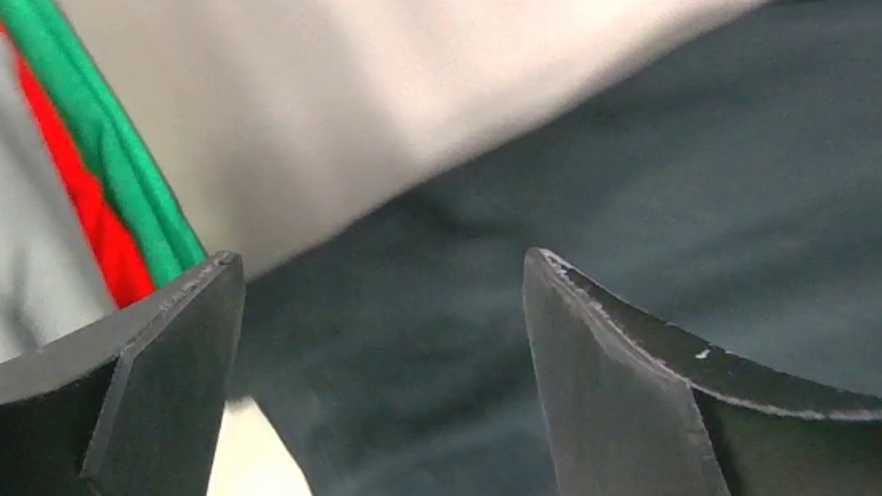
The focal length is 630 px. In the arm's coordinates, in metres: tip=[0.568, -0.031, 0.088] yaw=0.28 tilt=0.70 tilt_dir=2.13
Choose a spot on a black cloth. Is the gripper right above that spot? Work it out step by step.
Black cloth: at (712, 188)
Where the gripper would land: (424, 208)
Gap right in the image ~ 0.087 m
Gap up in the image ~ 0.010 m
Image right, in the arm's axes = (cos(yaw), sin(yaw)) = (cos(0.28), sin(0.28)) = (0.961, 0.276)
Image up, in the arm's axes = (-sin(yaw), cos(yaw)) = (-0.276, 0.961)
Move = gap right * image right + gap up * image up = 0.087 * (0.961, 0.276) + 0.010 * (-0.276, 0.961) = (0.081, 0.034) m
Goal = tip + move = (0.568, -0.031) + (0.081, 0.034) = (0.649, 0.003) m
Distance to move = sqrt(0.081**2 + 0.034**2) = 0.088 m
Lined up (within 0.02 m)? 0.088 >= 0.02, so no
